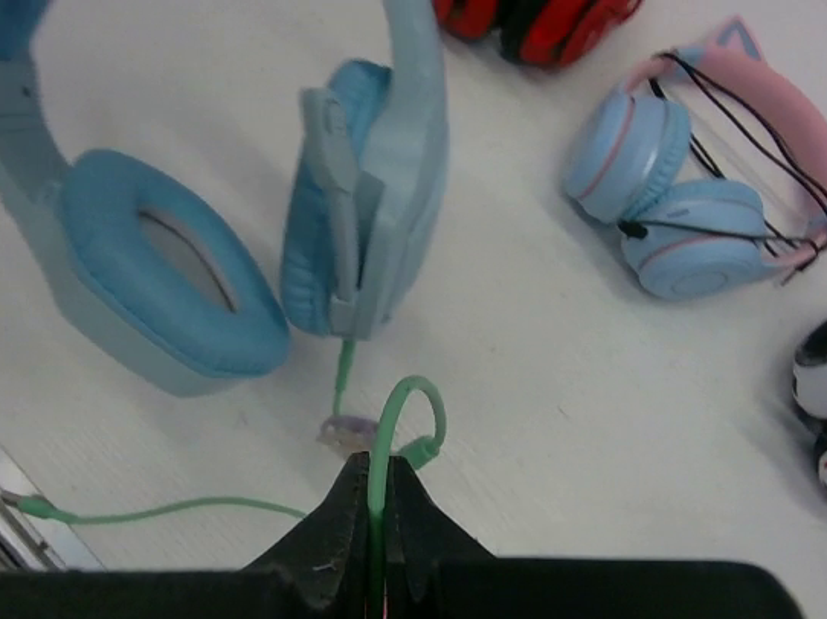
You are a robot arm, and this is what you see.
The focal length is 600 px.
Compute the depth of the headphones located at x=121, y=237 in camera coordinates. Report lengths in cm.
That's 22.8 centimetres.
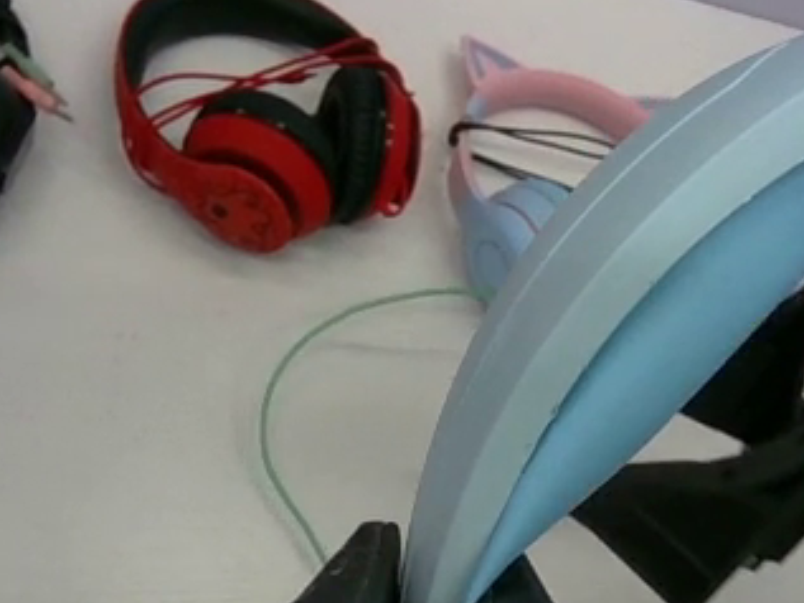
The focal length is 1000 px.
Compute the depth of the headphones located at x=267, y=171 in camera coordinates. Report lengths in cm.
That's 51.4 centimetres.
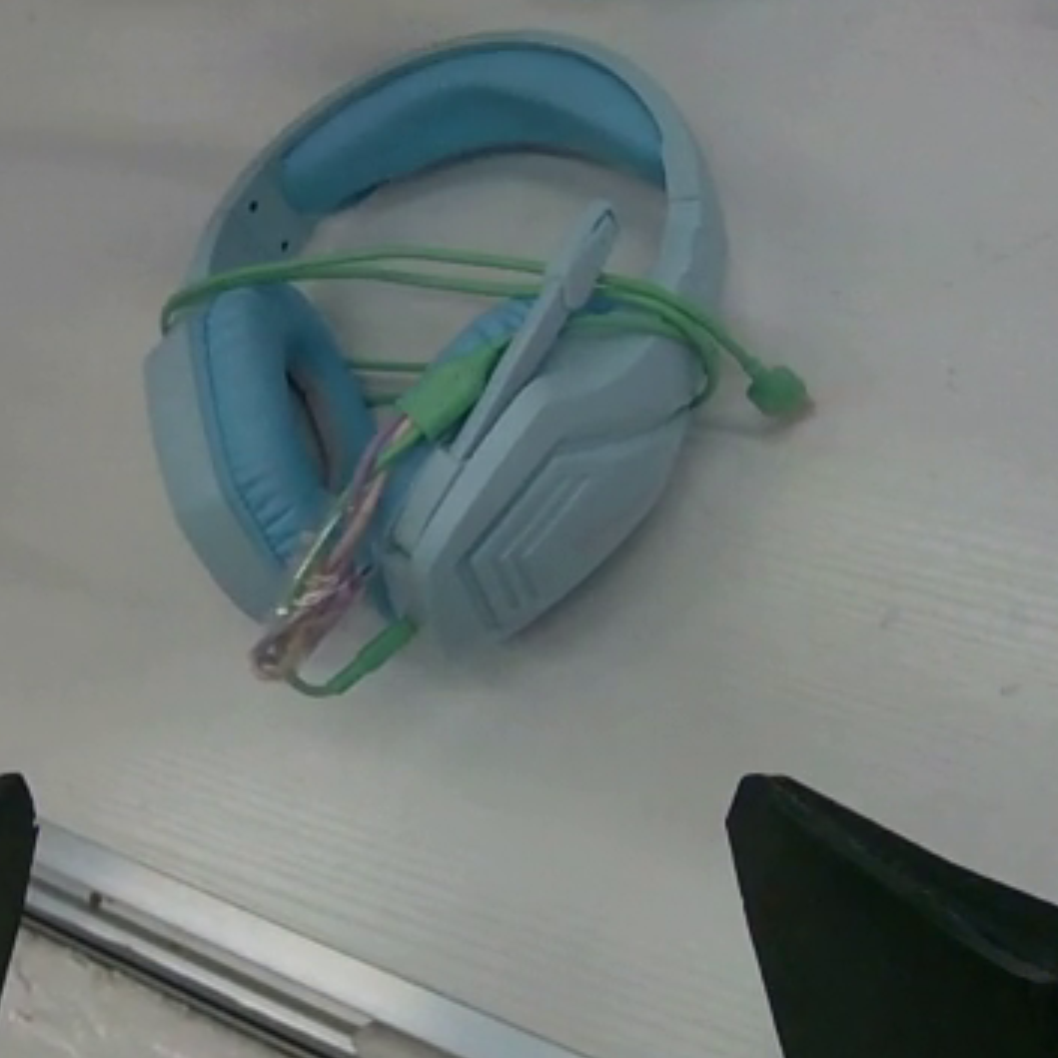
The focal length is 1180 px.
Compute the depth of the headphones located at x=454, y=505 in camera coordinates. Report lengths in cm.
That's 31.8 centimetres.
